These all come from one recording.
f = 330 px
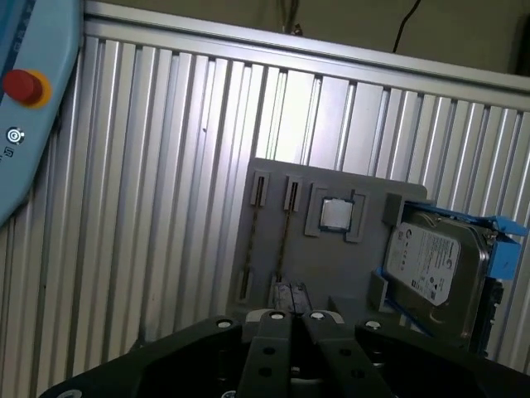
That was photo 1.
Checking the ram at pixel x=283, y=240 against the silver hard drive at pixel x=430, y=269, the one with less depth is the silver hard drive.
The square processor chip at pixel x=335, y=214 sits 0.358 m from the camera.
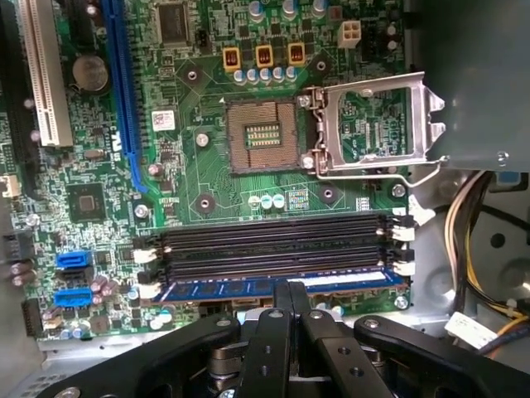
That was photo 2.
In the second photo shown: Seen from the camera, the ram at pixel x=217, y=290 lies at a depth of 0.185 m.
